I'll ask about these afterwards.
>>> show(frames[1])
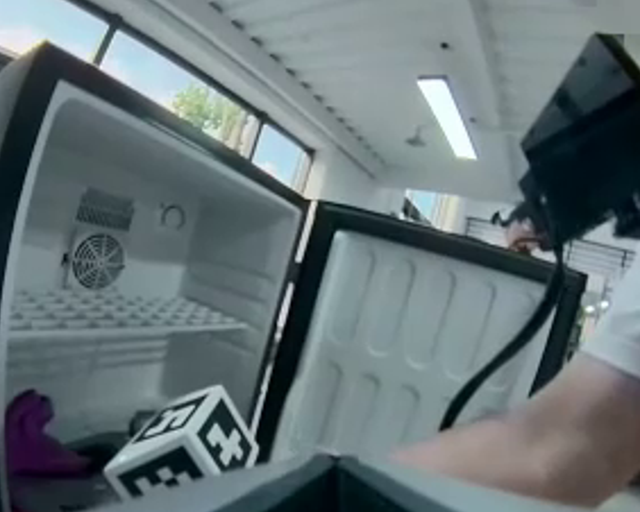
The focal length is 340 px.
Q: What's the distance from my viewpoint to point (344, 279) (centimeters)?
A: 47.9cm.
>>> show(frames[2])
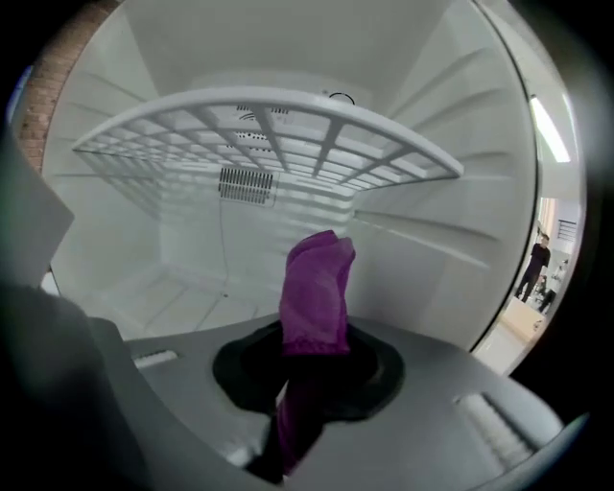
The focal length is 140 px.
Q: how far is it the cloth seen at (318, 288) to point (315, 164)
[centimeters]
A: 10.0cm.
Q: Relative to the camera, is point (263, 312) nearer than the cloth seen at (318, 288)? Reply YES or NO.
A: NO.
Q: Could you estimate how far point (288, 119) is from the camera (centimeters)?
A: 17.0cm.
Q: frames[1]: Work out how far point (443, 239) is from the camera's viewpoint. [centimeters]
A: 44.2cm.
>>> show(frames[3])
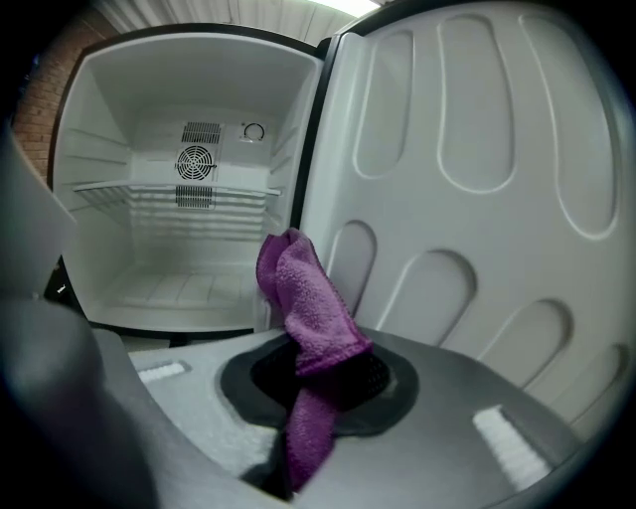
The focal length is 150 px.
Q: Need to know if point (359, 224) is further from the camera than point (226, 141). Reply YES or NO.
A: NO.
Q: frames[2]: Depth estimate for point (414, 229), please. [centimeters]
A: 8.0cm.
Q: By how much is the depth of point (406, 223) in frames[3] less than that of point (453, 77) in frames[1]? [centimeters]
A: 224.3cm.
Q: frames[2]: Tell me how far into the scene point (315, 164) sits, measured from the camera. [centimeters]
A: 11.6cm.
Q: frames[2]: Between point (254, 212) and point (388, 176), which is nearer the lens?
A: Point (388, 176).
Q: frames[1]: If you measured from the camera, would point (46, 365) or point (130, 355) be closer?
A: Point (46, 365).
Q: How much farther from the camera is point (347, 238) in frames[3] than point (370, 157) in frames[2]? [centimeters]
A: 3.6cm.
